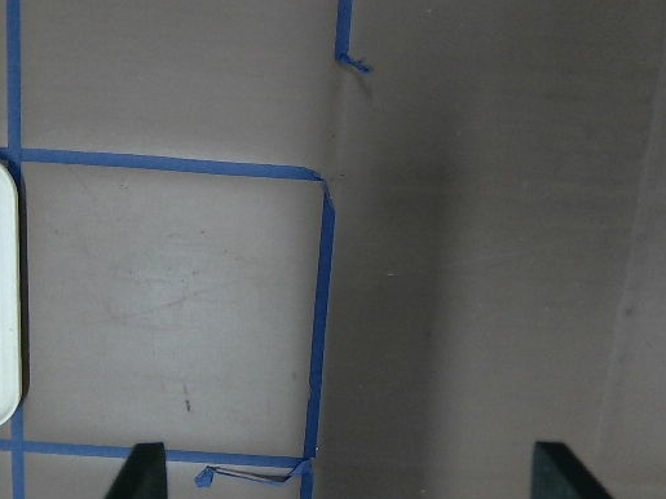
the spot at (159,357) depth (from camera) - 47.9cm.
the spot at (175,225) distance to camera - 45.8cm.
the spot at (107,429) ↔ the spot at (270,370) distance - 14.5cm.
distance from camera to the spot at (488,480) - 51.4cm.
the spot at (107,429) depth value - 49.0cm.
the spot at (543,323) camera distance - 48.8cm.
measured depth of the spot at (270,370) - 48.6cm.
